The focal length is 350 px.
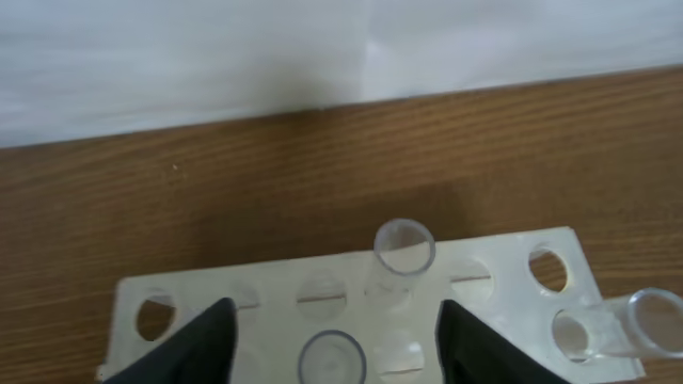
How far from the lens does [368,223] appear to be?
0.778ft

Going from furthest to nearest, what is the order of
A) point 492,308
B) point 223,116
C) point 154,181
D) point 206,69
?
point 223,116 → point 154,181 → point 206,69 → point 492,308

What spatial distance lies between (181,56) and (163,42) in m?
0.01

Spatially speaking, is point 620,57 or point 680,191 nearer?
point 680,191

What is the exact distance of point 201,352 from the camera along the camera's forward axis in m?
0.08

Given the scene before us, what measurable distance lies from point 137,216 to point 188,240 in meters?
0.04

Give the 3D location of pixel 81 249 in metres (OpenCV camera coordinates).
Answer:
(-0.173, 0.038, 0.234)

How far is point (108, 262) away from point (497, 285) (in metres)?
0.24

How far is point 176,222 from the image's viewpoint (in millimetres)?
241

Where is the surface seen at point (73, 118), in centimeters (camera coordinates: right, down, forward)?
(-19.7, -5.6, 25.7)

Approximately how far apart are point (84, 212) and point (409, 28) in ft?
0.85

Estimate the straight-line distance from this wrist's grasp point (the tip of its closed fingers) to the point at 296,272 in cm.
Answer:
2.8

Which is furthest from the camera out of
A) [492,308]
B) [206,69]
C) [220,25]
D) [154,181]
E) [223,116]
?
[223,116]

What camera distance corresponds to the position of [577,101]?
0.911 ft

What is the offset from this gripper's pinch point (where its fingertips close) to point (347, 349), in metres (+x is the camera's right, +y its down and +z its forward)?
(0.004, 0.011, 0.007)

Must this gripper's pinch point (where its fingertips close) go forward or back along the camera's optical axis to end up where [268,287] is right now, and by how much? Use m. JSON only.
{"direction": "forward", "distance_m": 0.021}

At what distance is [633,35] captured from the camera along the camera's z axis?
259mm

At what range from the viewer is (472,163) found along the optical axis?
0.26 meters

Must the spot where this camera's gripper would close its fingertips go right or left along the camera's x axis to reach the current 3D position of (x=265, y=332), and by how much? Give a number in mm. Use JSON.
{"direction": "left", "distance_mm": 22}

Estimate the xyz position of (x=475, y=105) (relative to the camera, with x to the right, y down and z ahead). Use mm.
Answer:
(113, -71, 278)

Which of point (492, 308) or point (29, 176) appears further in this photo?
point (29, 176)

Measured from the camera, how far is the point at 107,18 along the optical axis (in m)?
0.19

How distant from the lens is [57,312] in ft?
0.71

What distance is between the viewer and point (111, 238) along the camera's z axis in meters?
0.24

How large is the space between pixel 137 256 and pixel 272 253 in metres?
0.09

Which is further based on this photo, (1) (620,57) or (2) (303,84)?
(1) (620,57)

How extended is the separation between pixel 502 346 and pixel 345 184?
0.608 feet
